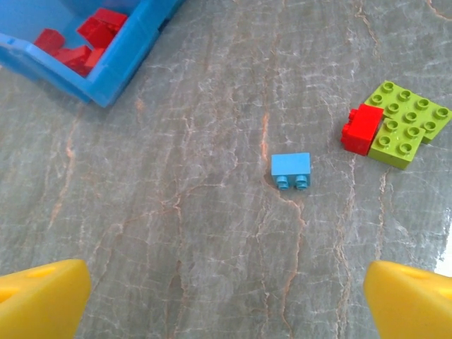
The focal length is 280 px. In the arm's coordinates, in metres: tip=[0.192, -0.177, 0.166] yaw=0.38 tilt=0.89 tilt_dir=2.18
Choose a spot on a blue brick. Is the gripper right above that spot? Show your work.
Blue brick: pixel (291, 171)
Spot straight below the gripper: (279, 283)
Error right in the image ≈ 0.020 m
Error up in the image ≈ 0.086 m
Image right, in the arm's axes = (cos(yaw), sin(yaw)) = (cos(0.38), sin(0.38)) = (0.929, 0.371)
Image up, in the arm's axes = (-sin(yaw), cos(yaw)) = (-0.371, 0.929)
Move = error right × image right + error up × image up = 0.020 × (0.929, 0.371) + 0.086 × (-0.371, 0.929) = (-0.013, 0.087) m
Target = tip + move = (0.192, -0.177) + (-0.013, 0.087) = (0.179, -0.090) m
Distance to move = √((-0.013)² + 0.087²) = 0.088 m
Lined up (within 0.02 m)? 0.088 ≥ 0.02, so no
